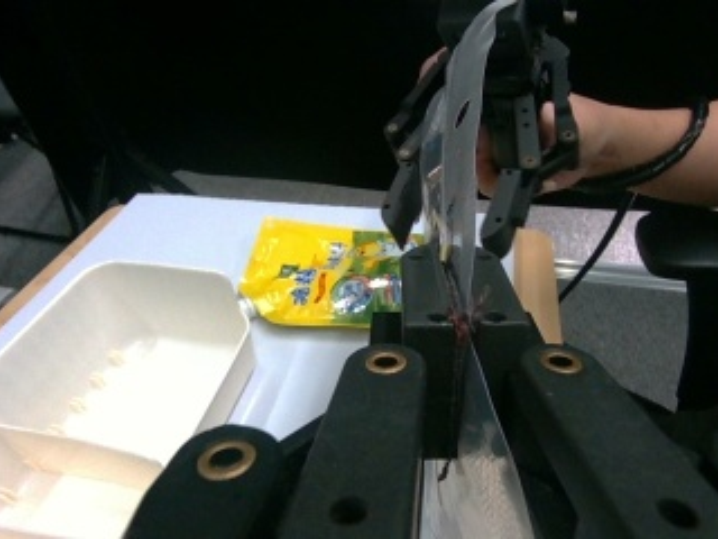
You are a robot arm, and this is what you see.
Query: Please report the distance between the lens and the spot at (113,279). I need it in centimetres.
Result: Roughly 43.0cm from the viewpoint.
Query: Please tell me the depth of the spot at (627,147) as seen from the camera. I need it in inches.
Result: 14.1in from the camera.
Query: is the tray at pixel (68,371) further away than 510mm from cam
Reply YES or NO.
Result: NO
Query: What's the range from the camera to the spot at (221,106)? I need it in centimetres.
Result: Depth: 127.1cm.
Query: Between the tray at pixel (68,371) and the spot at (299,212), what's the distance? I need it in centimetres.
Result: I get 30.8cm.
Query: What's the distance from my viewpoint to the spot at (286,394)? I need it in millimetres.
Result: The depth is 417mm.
